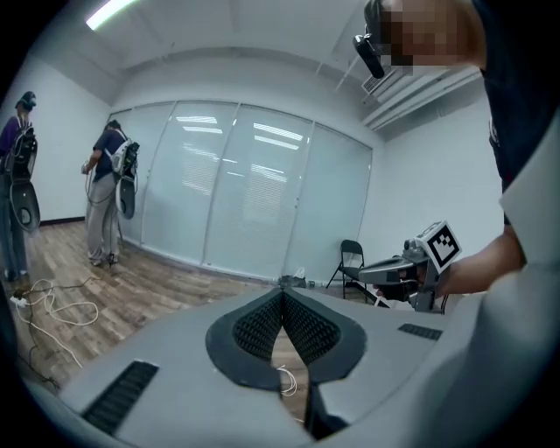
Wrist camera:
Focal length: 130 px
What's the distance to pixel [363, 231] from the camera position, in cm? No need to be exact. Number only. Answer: 191
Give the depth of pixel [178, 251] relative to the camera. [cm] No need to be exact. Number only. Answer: 158
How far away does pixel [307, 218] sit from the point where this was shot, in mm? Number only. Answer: 1780
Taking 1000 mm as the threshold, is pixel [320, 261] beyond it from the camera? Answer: yes
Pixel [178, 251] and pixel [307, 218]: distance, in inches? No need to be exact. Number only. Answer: 75
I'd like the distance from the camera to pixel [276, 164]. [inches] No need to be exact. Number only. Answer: 65
